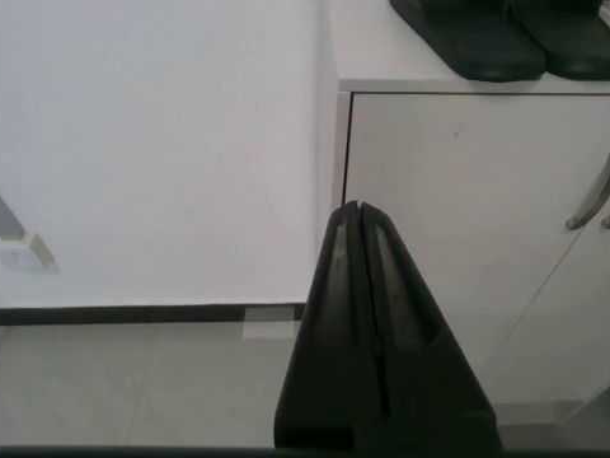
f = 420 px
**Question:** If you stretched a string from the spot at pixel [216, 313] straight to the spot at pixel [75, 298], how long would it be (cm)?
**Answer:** 28.3 cm

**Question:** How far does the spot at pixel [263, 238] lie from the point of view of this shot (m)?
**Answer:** 0.746 m

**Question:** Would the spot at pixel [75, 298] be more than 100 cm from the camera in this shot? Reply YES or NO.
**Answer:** NO

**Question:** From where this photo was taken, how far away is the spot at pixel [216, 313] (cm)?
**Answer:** 90.6 cm

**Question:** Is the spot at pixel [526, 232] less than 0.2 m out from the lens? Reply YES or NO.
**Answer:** NO

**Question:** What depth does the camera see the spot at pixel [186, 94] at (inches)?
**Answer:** 21.8 in

